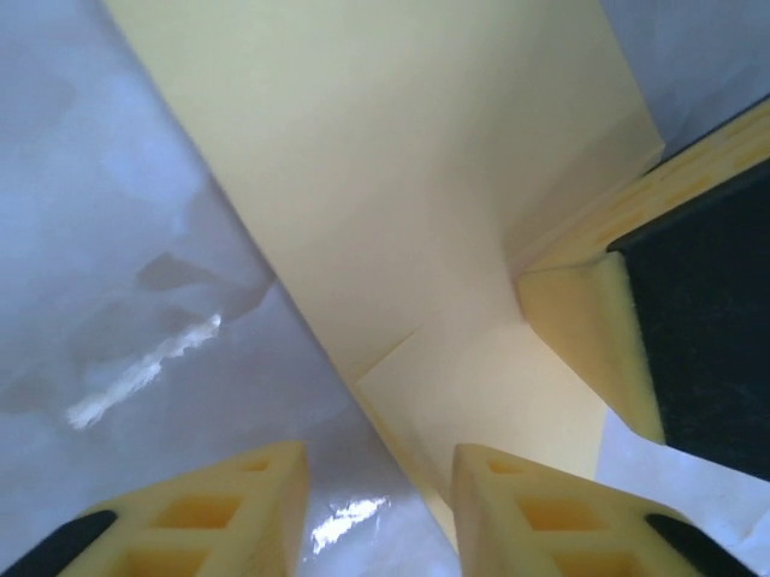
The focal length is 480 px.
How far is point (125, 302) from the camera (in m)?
0.096
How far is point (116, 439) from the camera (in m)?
0.098
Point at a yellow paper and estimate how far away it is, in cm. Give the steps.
Position in the image: (397, 147)
Endpoints: (282, 279), (625, 63)
Apparent span = √((625 − 282)² + (279 − 63)²) = 405 px
True span ≈ 9.5 cm
Depth = focal length × true span / apparent span = 480 × 9.5 / 405 = 11.3 cm
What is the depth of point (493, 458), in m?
0.082
